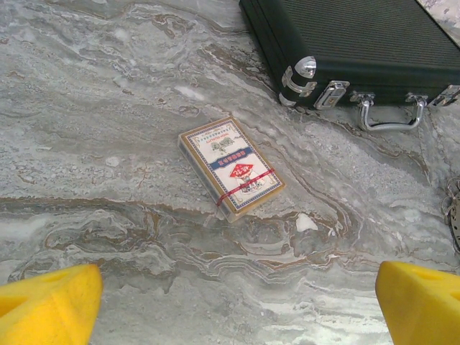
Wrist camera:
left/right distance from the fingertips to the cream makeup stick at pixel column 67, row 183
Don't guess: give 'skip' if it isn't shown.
skip
Can you see the red-and-white card pack? True or false?
true
